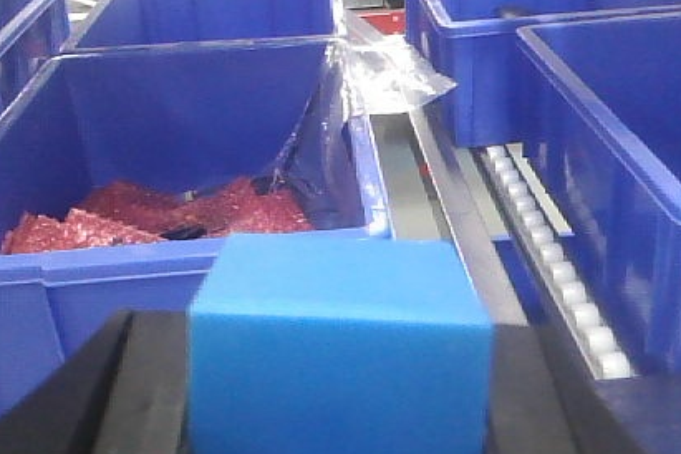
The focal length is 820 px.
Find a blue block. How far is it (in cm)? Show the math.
Pixel: (342, 353)
Edges: (191, 409), (485, 412)
Span in pixels = √((485 − 191)² + (412 − 409)²) = 294 px
Physical span ≈ 3.3 cm
Depth = focal length × physical span ÷ span in pixels = 820 × 3.3 ÷ 294 = 9.2 cm
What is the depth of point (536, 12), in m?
1.378
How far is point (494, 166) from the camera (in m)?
1.007
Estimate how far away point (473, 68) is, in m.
0.991
